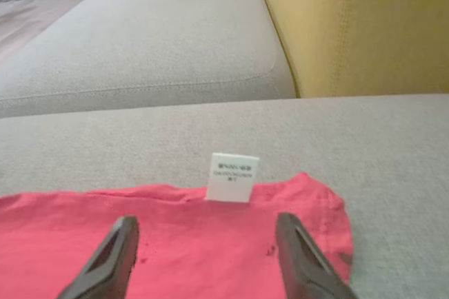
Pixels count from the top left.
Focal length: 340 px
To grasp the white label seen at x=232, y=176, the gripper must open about 27 mm.
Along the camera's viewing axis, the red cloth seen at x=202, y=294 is 176 mm out.
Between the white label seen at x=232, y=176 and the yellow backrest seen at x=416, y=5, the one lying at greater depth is the yellow backrest.
